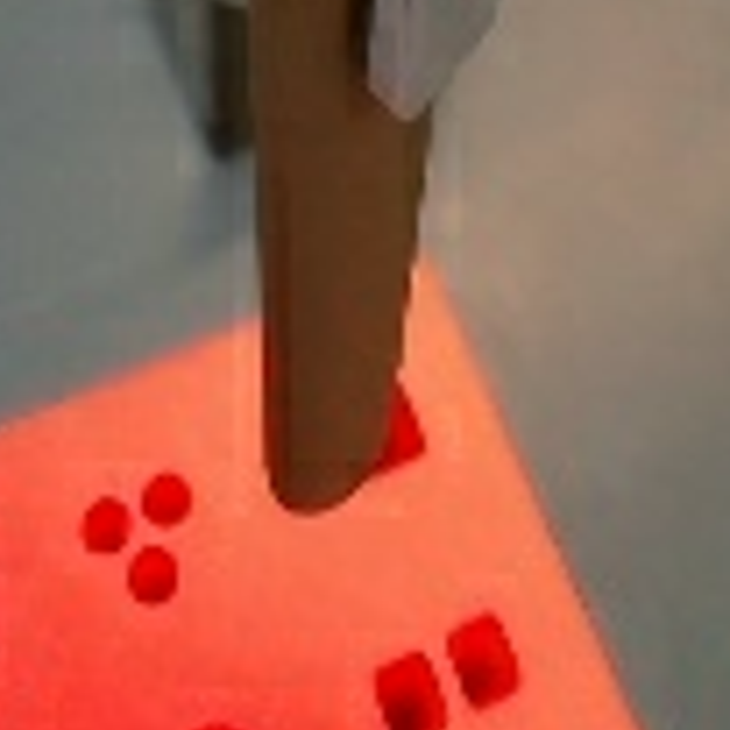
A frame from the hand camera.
camera to the spot at pixel <520, 393> distance pls
Roughly is fine. -> 45cm
In terms of depth, which comes first from the camera: the spot at pixel <180, 74> or the spot at pixel <336, 152>? -> The spot at pixel <336, 152>
For this image, is the spot at pixel <613, 244> less than 70cm away from the camera? -> Yes
Estimate depth: the spot at pixel <102, 613>. Roughly is fine. -> 34cm
Guess how far the spot at pixel <485, 216> is from the lens. Roughly is fine. -> 49cm
Depth reading at the spot at pixel <627, 272>? Roughly is fine. -> 48cm
What is the direct line distance between the spot at pixel <485, 216> and the spot at pixel <336, 152>? Roughly is fine. -> 34cm
